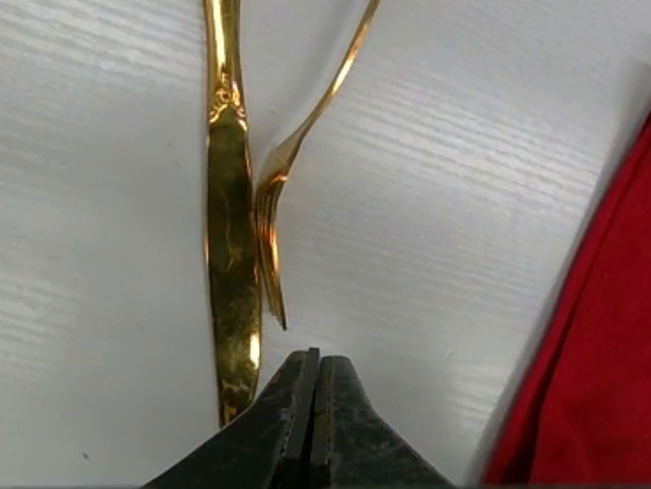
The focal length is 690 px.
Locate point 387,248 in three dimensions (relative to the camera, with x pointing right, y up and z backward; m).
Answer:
(0.024, -0.002, -0.272)

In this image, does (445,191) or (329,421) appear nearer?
(329,421)

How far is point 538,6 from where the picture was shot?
0.268 metres

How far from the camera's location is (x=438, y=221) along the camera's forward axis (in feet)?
0.903

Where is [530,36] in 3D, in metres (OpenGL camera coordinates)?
(0.079, 0.080, -0.270)

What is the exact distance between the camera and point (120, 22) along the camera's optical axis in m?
0.235

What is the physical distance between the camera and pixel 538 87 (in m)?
0.274

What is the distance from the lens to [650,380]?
0.312 m

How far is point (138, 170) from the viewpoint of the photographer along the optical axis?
0.245 metres

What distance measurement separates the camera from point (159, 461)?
0.265 metres

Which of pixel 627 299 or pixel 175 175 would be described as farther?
pixel 627 299

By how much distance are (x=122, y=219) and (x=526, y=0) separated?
0.172 metres

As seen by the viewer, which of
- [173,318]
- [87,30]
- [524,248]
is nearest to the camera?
[87,30]

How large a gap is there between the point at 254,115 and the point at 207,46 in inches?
1.10

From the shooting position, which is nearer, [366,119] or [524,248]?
[366,119]

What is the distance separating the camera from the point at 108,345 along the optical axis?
0.253m

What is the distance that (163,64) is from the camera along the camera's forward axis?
24.1cm

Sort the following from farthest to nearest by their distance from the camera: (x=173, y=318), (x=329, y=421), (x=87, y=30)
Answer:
1. (x=173, y=318)
2. (x=87, y=30)
3. (x=329, y=421)

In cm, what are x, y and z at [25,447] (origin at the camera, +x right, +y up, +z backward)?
(-11.0, -7.5, -25.2)

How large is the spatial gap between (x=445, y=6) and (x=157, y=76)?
10.8 centimetres

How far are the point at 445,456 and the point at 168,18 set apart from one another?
207 millimetres

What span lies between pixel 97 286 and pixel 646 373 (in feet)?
0.796

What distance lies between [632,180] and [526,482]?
0.141 metres
